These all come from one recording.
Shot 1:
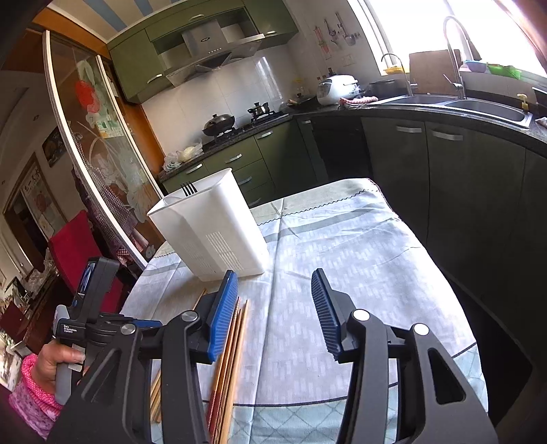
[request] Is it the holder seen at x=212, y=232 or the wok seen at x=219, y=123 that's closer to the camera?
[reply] The holder
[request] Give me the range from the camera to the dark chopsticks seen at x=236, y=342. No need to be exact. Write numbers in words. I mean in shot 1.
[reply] Twenty-three centimetres
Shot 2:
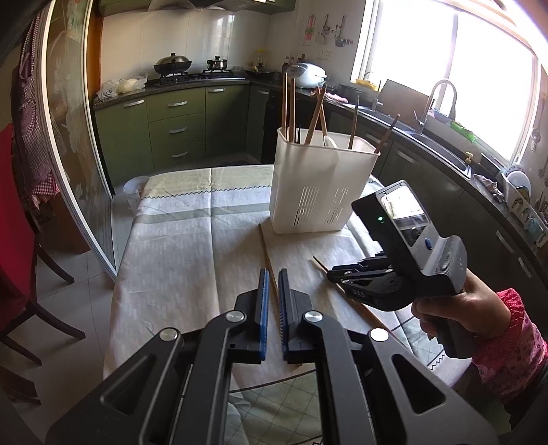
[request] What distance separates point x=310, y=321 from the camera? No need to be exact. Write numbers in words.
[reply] Eight centimetres
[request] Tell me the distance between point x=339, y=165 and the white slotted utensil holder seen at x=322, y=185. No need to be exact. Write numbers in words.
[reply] Four centimetres
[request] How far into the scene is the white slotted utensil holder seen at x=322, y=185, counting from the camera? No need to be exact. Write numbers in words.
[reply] Twenty-eight centimetres
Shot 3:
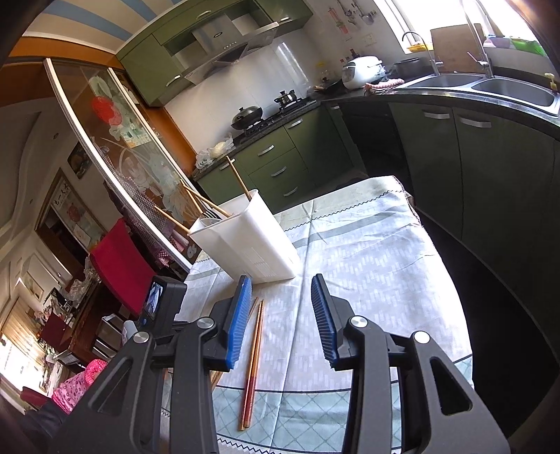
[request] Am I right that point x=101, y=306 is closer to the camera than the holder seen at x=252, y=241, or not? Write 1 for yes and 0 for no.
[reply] 0
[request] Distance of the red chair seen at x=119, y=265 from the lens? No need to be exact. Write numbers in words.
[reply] Ninety-two centimetres
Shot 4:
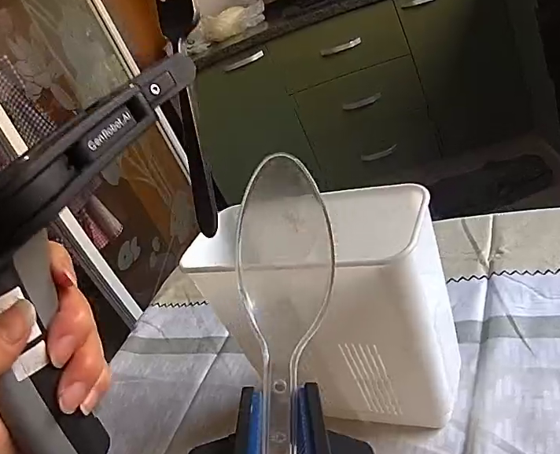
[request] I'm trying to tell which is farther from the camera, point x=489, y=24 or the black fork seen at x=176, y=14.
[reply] Point x=489, y=24
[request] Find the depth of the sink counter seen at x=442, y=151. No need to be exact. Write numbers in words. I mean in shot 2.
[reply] Eighty-eight centimetres
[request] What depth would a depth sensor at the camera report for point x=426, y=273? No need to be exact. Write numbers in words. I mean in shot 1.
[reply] Twenty centimetres
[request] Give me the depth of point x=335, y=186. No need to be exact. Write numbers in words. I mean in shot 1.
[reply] Forty-five centimetres
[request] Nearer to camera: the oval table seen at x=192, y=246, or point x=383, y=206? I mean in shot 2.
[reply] Point x=383, y=206
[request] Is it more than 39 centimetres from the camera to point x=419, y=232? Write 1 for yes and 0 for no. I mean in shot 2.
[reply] 0
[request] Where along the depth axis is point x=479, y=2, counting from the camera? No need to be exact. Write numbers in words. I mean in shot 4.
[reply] One hundred forty-seven centimetres
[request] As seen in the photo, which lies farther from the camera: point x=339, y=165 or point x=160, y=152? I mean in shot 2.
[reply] Point x=160, y=152
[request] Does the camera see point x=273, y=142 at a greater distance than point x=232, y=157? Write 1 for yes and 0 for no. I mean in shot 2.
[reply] 0
